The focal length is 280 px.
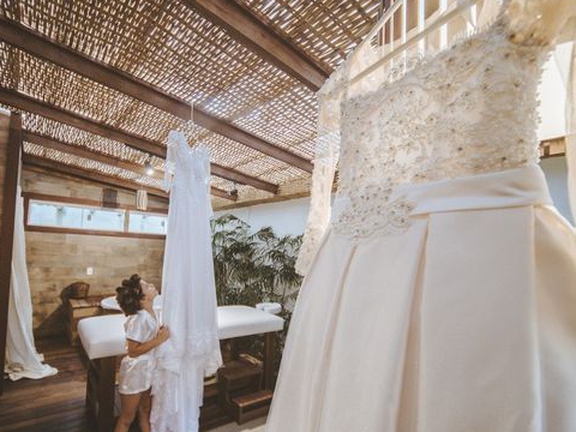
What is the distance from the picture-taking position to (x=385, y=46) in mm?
1194

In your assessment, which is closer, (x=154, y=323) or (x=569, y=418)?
(x=569, y=418)

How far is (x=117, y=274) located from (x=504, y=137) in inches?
256

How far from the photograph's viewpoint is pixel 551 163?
8.37 feet

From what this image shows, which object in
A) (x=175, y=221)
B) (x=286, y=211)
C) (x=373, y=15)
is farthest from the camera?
(x=286, y=211)

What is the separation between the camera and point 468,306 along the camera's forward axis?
0.66 meters

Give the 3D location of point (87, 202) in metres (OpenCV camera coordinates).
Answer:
(-4.20, -0.27, 5.37)

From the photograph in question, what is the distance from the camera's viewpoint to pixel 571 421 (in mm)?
545

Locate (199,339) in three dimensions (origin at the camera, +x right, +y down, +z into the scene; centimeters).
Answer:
(-71, 98, 208)

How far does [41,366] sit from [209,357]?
2790mm

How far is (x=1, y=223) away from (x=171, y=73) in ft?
8.15

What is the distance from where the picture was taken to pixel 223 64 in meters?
2.11

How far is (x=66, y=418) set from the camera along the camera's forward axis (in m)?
2.29

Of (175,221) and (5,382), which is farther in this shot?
(5,382)

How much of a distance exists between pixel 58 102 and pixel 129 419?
9.76 feet

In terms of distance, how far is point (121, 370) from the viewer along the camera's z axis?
1785mm

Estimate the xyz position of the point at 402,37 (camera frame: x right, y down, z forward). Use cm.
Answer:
(43, -68, 122)

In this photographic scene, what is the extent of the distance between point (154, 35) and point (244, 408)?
3146mm

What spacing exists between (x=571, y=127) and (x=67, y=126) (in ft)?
13.9

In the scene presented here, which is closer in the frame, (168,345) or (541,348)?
(541,348)

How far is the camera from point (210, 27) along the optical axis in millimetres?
1802

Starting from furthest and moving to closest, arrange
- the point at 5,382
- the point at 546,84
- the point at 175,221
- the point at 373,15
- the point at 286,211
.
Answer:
the point at 286,211 → the point at 5,382 → the point at 175,221 → the point at 373,15 → the point at 546,84

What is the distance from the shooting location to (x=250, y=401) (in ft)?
8.58
